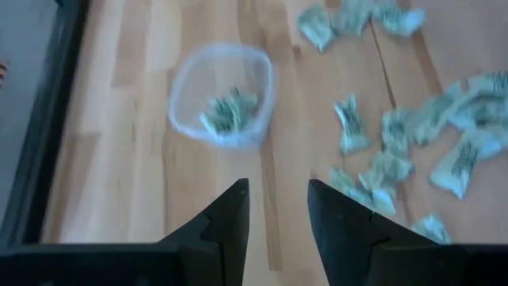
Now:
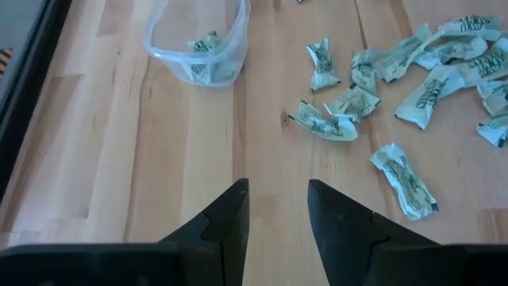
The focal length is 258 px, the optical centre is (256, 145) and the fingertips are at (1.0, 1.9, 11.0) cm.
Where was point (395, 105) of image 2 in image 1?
[429, 170]
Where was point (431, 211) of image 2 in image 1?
out of view
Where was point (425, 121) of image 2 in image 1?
[462, 188]
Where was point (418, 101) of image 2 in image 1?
[454, 167]
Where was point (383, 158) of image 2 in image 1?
[422, 230]
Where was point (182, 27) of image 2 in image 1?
[203, 87]
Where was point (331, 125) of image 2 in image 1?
[366, 197]
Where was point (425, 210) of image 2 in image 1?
out of view
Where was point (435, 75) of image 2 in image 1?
[469, 138]
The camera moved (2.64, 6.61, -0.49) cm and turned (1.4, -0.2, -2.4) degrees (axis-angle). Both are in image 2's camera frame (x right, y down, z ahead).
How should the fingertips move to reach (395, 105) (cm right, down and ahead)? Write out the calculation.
Match in image 1: (429, 170)
Lens distortion: small
Corrected for the turn = (429, 170) rotated by (-1.4, 0.2, 2.4) degrees = (429, 184)
Shift in y = 184 - 105 = 79 px
Pixels from centre = 184 - 145 = 39 px
Depth = (focal length * move down - pixels from centre * move ahead) / shift = (258 * 6.61 - 39 * (-0.49)) / 79 = (1705.38 - (-19.11)) / 79 = 1724.49 / 79 = 21.8 cm
Right of the camera = (x - centre x) * depth / focal length = (395 - 256) * 21.8 / 258 = 11.7 cm
Down from the camera = (y - centre y) * depth / focal length = (105 - 145) * 21.8 / 258 = -3.4 cm
Offset = (right, down, depth) - fingertips = (11.7, -3.4, 21.8) - (1.0, 1.9, 11.0) = (10.7, -5.3, 10.8) cm
Between the fingers? no
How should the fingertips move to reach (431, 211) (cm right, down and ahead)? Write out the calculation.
Match in image 1: out of view, so can't triangulate
Depth by eye ≈ 17.8 cm
Right of the camera = (x - centre x) * depth / focal length = (431 - 256) * 17.8 / 258 = 12.1 cm
Down from the camera = (y - centre y) * depth / focal length = (211 - 145) * 17.8 / 258 = 4.6 cm
Offset = (right, down, depth) - fingertips = (12.1, 4.6, 17.8) - (1.0, 1.9, 11.0) = (11.1, 2.7, 6.8) cm
Between the fingers? no
